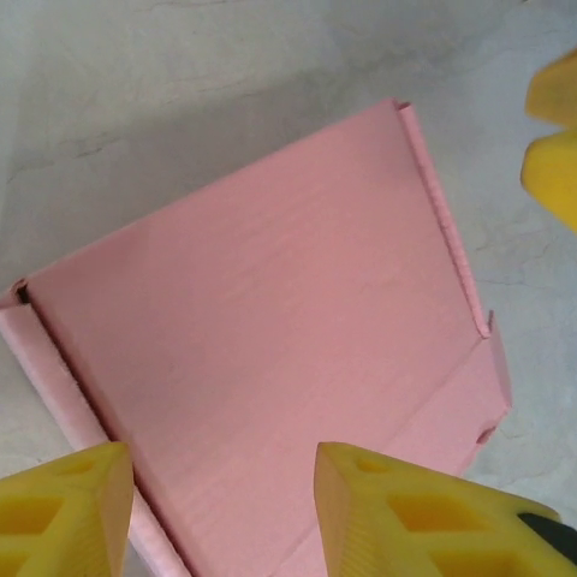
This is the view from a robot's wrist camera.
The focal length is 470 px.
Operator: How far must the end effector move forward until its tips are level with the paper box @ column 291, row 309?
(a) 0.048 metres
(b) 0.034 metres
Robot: a
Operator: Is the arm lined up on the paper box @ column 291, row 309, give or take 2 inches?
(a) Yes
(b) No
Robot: a
